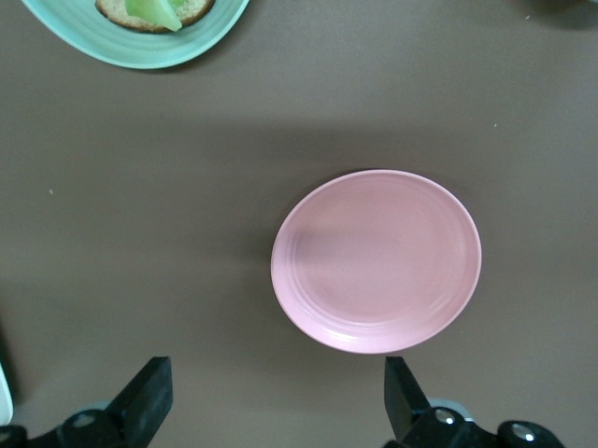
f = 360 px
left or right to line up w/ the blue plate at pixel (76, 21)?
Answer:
Left
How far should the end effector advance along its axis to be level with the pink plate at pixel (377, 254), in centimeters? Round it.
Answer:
20 cm
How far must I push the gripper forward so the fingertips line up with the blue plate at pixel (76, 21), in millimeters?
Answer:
137 mm
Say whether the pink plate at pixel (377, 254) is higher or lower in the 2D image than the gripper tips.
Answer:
Higher
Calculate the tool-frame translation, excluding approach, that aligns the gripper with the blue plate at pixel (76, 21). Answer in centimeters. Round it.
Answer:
17 cm left and 21 cm up
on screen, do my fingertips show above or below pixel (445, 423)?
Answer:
Above
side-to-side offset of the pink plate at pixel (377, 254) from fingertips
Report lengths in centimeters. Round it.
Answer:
8 cm right
